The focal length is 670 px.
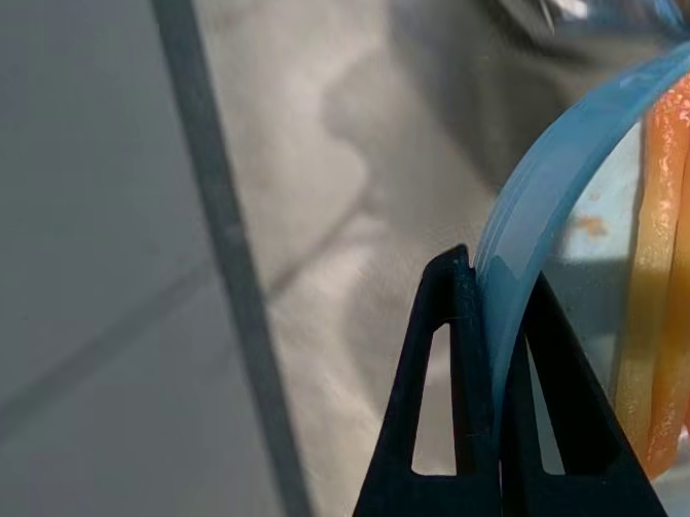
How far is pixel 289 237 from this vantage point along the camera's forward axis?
58.4 centimetres

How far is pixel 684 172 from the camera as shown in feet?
0.391

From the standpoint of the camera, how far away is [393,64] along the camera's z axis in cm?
53.3

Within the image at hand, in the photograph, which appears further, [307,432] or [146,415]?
[307,432]

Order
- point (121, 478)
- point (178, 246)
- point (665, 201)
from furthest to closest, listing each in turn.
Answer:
point (178, 246) > point (121, 478) > point (665, 201)

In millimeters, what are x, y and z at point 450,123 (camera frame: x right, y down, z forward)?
(85, -107, 534)

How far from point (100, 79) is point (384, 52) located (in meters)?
0.219

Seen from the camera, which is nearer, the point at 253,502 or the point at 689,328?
the point at 689,328

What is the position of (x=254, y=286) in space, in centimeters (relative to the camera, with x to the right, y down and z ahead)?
(-7.7, 2.5, 59.4)

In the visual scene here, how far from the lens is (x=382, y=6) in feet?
1.781

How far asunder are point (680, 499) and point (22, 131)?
0.322 metres

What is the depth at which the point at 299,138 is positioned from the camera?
1.826 feet

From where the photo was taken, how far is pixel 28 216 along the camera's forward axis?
0.337 meters

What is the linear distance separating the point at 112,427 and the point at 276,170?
261mm

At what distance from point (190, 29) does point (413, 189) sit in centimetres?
21.3

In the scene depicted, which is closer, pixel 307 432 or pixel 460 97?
pixel 460 97

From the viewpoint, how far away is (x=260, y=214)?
58.3 cm

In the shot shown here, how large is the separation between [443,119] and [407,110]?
2.9 cm

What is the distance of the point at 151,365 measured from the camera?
1.407ft

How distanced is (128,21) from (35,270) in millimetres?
187

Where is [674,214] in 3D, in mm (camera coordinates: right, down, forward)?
(62, -9, 121)

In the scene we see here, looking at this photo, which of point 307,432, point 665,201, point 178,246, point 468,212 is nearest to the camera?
point 665,201

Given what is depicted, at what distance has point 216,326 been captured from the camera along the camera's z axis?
20.50 inches
